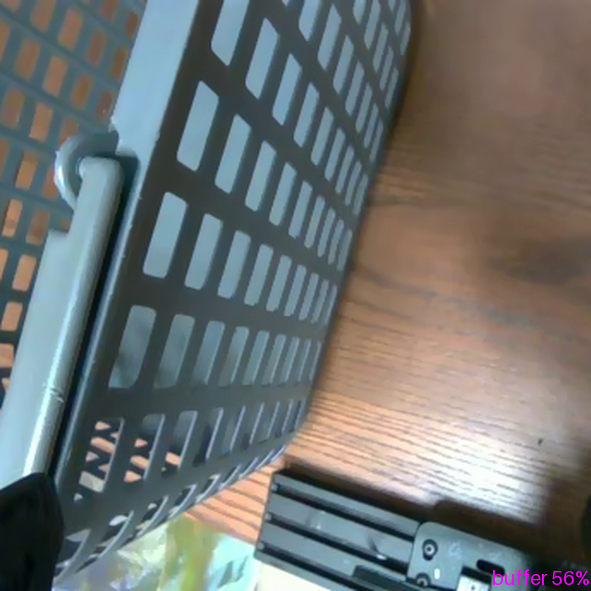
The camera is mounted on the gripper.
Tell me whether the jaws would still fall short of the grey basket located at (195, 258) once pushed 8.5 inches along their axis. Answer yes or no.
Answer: no
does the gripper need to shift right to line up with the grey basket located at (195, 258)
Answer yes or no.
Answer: no
